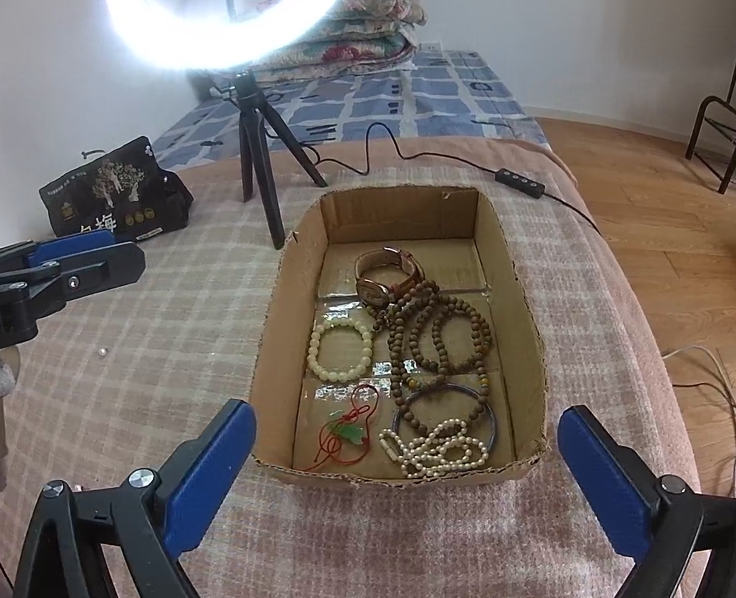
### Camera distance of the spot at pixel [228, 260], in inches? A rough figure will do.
16 inches

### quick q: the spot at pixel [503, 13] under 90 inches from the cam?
yes

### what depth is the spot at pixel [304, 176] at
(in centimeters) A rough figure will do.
52 centimeters

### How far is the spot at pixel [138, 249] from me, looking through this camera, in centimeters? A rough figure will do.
15 centimeters

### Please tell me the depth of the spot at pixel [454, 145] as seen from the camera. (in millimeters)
534 millimeters

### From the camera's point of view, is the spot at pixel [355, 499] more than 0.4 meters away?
no

